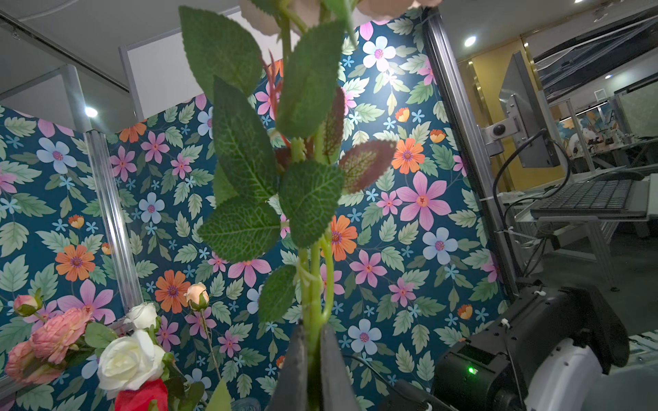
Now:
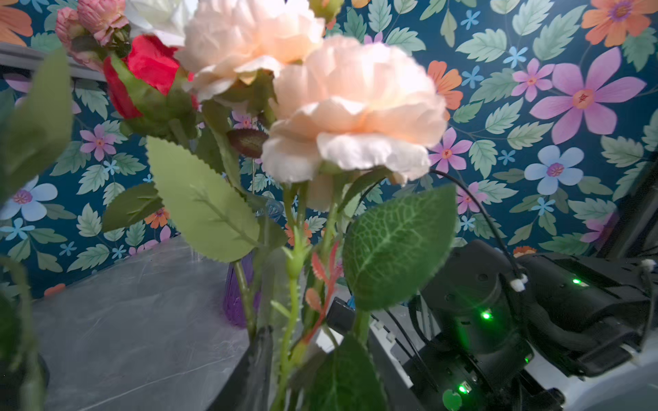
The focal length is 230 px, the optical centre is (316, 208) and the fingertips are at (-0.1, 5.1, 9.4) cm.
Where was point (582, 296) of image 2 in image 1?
[477, 383]
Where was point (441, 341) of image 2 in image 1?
out of view
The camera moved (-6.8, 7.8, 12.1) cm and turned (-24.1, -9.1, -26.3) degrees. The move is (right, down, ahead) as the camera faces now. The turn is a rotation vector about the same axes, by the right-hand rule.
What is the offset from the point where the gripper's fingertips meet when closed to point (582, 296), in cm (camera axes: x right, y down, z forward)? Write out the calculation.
Match in image 1: (477, 383)
Lens distortion: small
With the camera's turn undone = (477, 383) rotated by (24.1, 9.1, 26.3) degrees = (424, 321)
Shift in x = 424 - 582 = -158 px
Pixels from centre = 424 - 316 = 108 px
Depth = (focal length × move right - pixels from centre × move ahead) / shift = (230 × (-6.8) - 108 × 12.1) / (-158) = (-1564 - 1306.8) / (-158) = -2870.8 / (-158) = 18.2 cm
Right of the camera ≈ 21.2 cm
Down from the camera ≈ 6.5 cm
Offset = (right, down, depth) - fingertips = (21.2, 6.5, 18.2) - (-0.1, 5.1, 9.4) = (21.3, 1.4, 8.8) cm
Is that point where the fingertips would close? no
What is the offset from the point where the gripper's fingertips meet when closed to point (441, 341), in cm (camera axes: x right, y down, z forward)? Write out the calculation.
Match in image 1: out of view, so can't triangulate
Depth ≈ 21.9 cm
Right of the camera ≈ 12.0 cm
Down from the camera ≈ 11.9 cm
Offset = (right, down, depth) - fingertips = (12.0, 11.9, 21.9) - (-0.1, 5.1, 9.4) = (12.1, 6.8, 12.5) cm
Is that point where the fingertips would close? no
